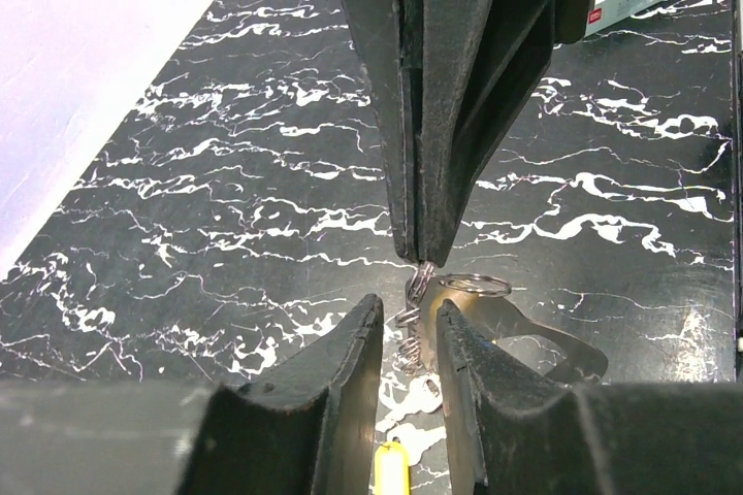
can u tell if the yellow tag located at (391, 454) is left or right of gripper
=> Left
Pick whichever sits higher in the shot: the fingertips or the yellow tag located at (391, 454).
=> The fingertips
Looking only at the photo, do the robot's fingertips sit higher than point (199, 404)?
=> Yes
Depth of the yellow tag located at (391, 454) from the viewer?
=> ~28.4 cm
